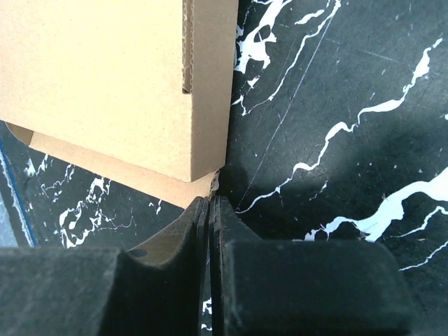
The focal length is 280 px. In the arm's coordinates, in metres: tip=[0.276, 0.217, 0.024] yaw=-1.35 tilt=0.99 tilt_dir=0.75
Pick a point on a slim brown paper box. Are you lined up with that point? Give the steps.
Slim brown paper box: at (99, 73)
Going straight down, the gripper lands at: (213, 200)
Error right in the picture: about -0.045 m
Error up in the picture: about 0.068 m
Picture right, in the arm's axes = (cos(yaw), sin(yaw)) = (cos(-1.35), sin(-1.35)) = (0.219, -0.976)
Picture up, in the arm's axes = (-sin(yaw), cos(yaw)) = (0.976, 0.219)
Move = error right * picture right + error up * picture up = -0.045 * (0.219, -0.976) + 0.068 * (0.976, 0.219) = (0.057, 0.059) m
Goal = tip + move = (0.276, 0.217) + (0.057, 0.059) = (0.333, 0.276) m
Distance to move = sqrt(0.057^2 + 0.059^2) = 0.082 m
Lined up (within 0.02 m)? 0.082 >= 0.02, so no
